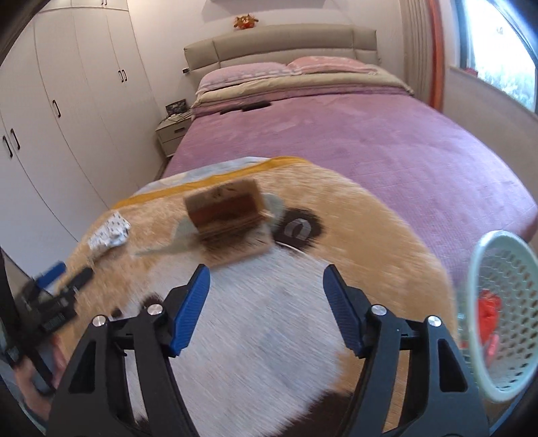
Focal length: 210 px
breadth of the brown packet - 78 millimeters
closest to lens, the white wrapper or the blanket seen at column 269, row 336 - the blanket
